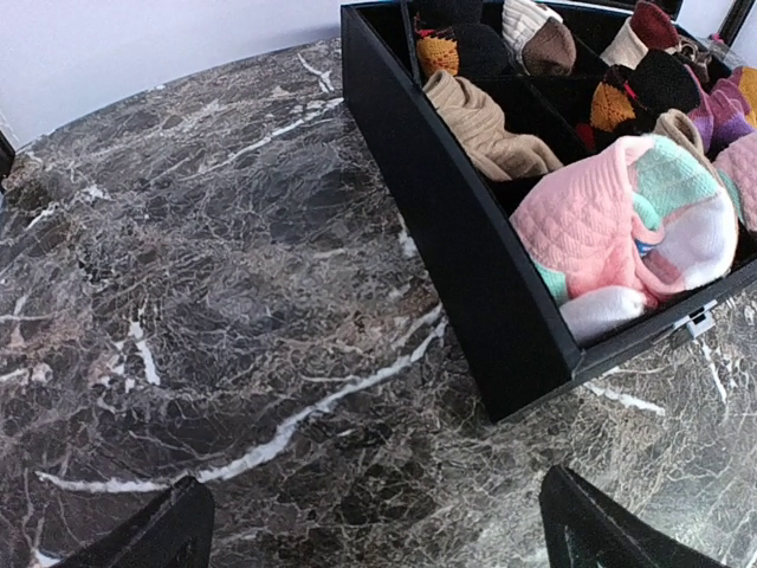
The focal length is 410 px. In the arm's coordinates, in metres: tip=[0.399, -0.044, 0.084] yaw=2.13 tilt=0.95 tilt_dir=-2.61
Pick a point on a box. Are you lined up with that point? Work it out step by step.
Box: at (524, 355)
Where the gripper would land if it went straight down: (370, 502)
Gap right in the picture ≈ 0.051 m
Gap up in the picture ≈ 0.045 m
Picture right, in the arm's axes = (cos(yaw), sin(yaw)) = (cos(2.13), sin(2.13)) = (-0.531, 0.848)
Picture up, in the arm's axes = (-sin(yaw), cos(yaw)) = (-0.848, -0.531)
Move = gap right · picture right + gap up · picture up = 0.051 · (-0.531, 0.848) + 0.045 · (-0.848, -0.531) = (-0.065, 0.019) m
Target = tip + move = (0.399, -0.044) + (-0.065, 0.019) = (0.334, -0.025) m
Length of the move = √((-0.065)² + 0.019²) = 0.068 m
Lined up (within 0.02 m)? 0.068 ≥ 0.02, so no
